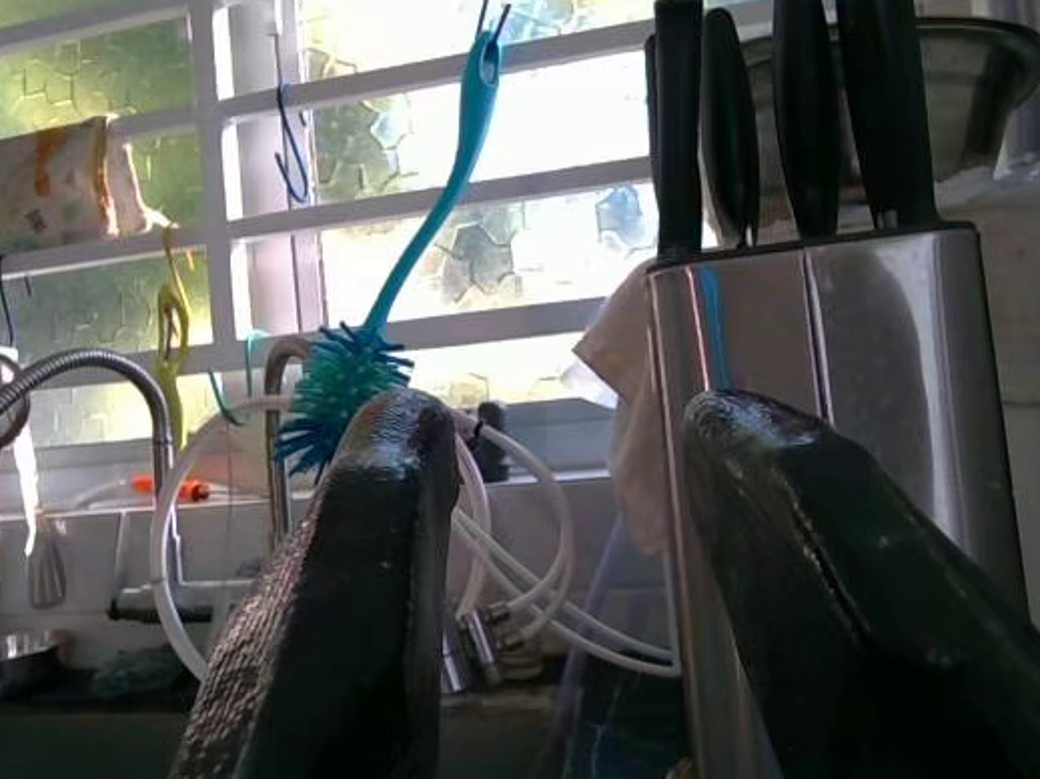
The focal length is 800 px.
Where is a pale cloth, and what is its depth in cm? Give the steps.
Position in the image: (25, 193)
Endpoints: (14, 136), (38, 249)
Size in the image = √((38 - 14)² + (249 - 136)²) = 116 px
Physical size ≈ 10.9 cm
Depth = focal length × physical size / size in the image = 800 × 10.9 / 116 = 75.2 cm
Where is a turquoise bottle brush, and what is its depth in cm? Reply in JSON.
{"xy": [343, 383], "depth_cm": 43.0}
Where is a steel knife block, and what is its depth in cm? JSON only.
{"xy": [844, 395], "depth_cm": 25.6}
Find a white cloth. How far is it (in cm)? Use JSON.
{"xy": [634, 375], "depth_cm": 45.0}
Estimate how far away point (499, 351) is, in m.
0.666
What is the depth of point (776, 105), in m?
0.318
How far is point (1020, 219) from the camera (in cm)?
40.2
